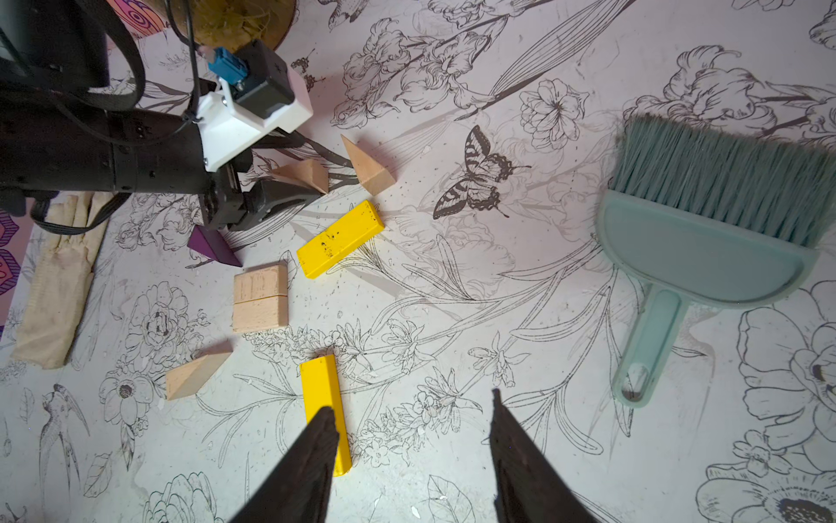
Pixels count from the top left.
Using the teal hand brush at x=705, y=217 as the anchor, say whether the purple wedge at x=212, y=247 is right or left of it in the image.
Left

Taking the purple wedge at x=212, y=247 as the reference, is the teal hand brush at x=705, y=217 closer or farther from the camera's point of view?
Closer

